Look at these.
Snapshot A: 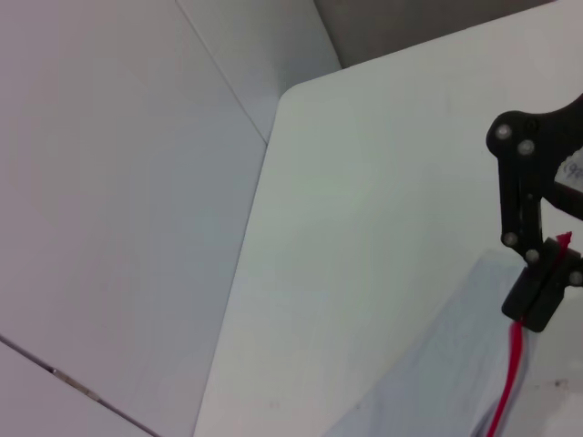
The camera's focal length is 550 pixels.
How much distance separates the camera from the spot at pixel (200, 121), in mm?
594
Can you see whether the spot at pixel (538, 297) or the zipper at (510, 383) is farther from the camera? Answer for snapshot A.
zipper at (510, 383)
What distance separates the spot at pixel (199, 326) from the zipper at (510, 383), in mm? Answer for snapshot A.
284
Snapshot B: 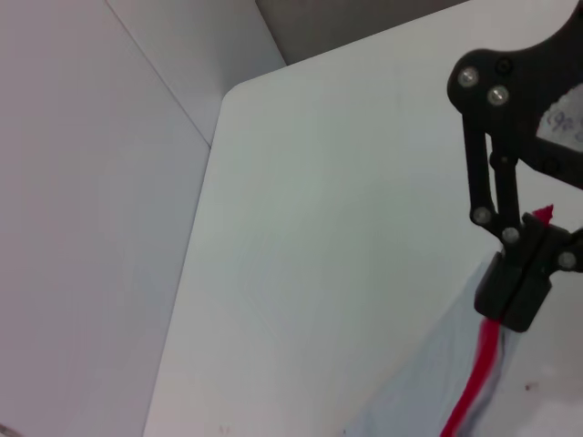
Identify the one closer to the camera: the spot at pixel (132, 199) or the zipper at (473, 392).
zipper at (473, 392)
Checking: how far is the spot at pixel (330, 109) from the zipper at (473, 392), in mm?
365
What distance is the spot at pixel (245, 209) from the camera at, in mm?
591
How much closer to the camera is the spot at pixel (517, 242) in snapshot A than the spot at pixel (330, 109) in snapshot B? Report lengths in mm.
447
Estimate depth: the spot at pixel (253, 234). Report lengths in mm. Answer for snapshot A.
644
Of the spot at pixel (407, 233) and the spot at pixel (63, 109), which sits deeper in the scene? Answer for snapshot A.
spot at pixel (407, 233)
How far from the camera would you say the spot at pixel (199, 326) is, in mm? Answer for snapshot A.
543
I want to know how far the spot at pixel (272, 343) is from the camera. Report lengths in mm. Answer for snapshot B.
465
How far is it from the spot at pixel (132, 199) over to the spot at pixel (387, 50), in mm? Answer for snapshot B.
344
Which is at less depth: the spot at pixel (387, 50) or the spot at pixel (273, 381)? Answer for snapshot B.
spot at pixel (273, 381)
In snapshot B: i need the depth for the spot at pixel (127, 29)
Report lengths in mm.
565
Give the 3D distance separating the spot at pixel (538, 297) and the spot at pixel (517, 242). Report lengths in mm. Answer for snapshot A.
20
